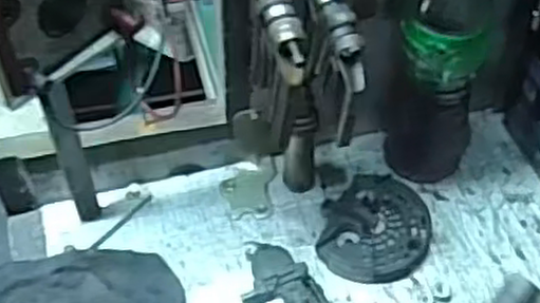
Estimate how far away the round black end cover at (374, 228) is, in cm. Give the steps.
Edges: (318, 236), (432, 236)
Physical span ≈ 11.1 cm
Span in the image = 432 - 318 = 114 px
Focal length ≈ 790 px
Distance = focal length · physical span / span in the image = 790 · 11.1 / 114 = 76.9 cm
